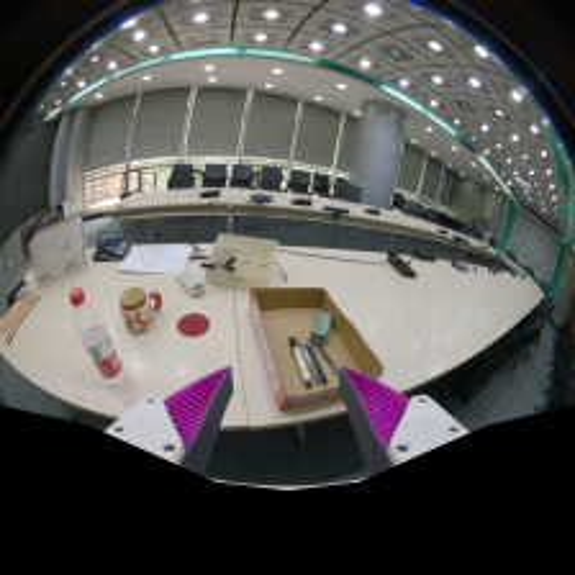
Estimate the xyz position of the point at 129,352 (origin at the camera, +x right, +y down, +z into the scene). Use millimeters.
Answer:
(-378, 158, 414)

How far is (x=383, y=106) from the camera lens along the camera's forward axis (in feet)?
9.945

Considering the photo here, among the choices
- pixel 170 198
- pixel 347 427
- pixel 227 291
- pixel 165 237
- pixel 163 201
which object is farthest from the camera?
pixel 165 237

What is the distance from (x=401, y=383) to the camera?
1.530ft

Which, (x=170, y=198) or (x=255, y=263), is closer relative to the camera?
(x=255, y=263)

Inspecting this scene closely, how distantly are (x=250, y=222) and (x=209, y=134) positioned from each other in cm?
327.7

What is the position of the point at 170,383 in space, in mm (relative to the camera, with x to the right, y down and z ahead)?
(-243, 200, 382)

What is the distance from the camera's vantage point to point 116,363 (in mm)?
325

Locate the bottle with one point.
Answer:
(101,350)

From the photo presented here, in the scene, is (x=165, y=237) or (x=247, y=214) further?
(x=165, y=237)

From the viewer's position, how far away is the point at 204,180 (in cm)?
409.4

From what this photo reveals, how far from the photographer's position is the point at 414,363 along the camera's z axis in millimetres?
531

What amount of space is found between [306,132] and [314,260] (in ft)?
17.738

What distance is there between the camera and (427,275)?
111.0 centimetres

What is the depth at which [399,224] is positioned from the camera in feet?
7.696

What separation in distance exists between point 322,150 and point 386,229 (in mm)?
4153

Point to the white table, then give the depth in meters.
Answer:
[437,322], 0.722 meters

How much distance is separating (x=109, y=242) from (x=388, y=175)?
4.686 meters

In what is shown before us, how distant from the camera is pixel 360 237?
11.035ft
